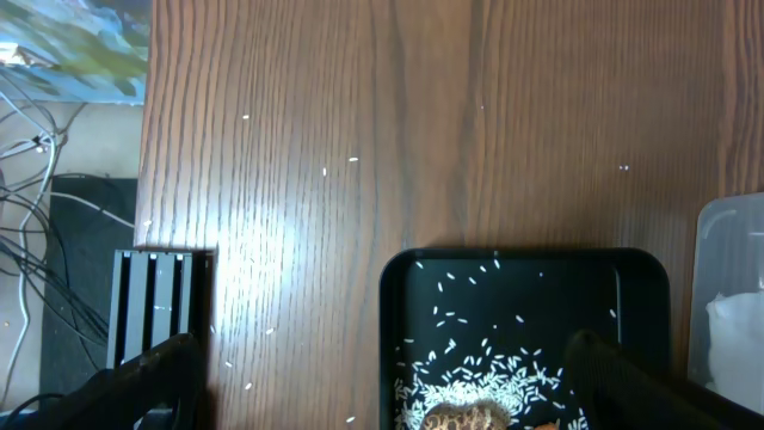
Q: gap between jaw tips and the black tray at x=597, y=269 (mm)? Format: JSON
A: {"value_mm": 248}
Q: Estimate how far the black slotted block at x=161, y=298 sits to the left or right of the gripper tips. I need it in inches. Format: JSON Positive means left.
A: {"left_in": 6.4}
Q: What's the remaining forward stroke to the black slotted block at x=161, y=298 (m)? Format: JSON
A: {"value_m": 0.155}
